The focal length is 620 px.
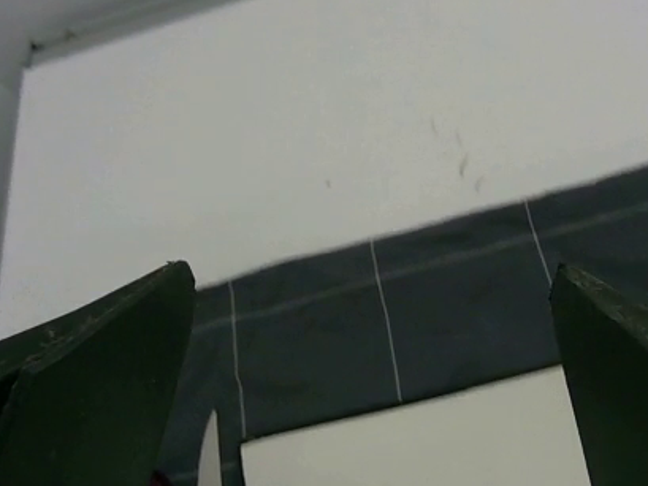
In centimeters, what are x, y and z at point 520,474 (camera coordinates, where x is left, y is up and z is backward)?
(-10.1, -11.9, -31.7)

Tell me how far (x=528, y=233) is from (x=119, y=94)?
0.356m

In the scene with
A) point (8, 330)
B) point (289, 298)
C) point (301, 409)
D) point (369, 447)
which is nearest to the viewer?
point (369, 447)

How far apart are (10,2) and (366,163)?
39.6 cm

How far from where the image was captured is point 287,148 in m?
0.455

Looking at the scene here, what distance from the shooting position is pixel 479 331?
35.6 centimetres

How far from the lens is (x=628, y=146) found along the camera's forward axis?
1.219 ft

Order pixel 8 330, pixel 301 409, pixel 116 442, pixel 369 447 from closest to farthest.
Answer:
pixel 116 442 < pixel 369 447 < pixel 301 409 < pixel 8 330

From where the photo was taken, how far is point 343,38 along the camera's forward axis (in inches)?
18.93

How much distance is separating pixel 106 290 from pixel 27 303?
0.064 metres

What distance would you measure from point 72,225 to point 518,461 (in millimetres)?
359

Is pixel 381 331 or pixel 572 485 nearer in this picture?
pixel 572 485

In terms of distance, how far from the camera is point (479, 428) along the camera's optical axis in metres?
0.331

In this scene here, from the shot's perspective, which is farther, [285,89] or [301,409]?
[285,89]

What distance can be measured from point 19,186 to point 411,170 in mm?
320

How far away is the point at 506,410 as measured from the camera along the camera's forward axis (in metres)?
0.330

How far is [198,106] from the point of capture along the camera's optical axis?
499mm

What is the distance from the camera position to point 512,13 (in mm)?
439

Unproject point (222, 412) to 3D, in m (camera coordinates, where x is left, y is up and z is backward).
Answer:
(0.060, -0.102, -0.391)

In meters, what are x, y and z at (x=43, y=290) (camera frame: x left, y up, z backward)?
(0.200, -0.033, -0.474)

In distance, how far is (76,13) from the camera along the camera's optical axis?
0.612 meters

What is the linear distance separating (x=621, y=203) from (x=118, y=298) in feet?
1.056

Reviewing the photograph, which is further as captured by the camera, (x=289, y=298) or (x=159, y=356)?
(x=289, y=298)
